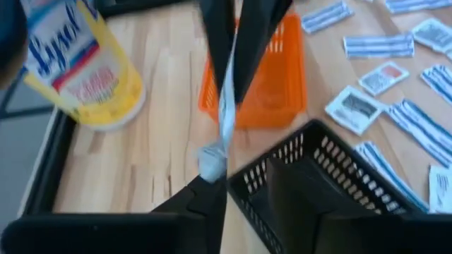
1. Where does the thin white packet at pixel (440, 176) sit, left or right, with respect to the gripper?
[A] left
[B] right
[B] right
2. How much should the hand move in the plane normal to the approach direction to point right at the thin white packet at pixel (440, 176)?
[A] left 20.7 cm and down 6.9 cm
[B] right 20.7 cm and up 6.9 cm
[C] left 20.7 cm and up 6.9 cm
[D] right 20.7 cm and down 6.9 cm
[D] right 20.7 cm and down 6.9 cm
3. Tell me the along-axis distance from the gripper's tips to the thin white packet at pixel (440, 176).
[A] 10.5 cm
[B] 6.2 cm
[A] 10.5 cm
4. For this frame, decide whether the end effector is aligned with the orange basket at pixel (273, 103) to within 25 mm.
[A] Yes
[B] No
[B] No
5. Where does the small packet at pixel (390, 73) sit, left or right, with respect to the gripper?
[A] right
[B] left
[A] right
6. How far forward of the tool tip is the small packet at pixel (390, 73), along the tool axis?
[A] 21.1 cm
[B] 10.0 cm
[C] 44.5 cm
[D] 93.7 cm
[A] 21.1 cm
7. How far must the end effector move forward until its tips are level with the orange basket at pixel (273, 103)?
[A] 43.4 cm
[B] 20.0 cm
[B] 20.0 cm
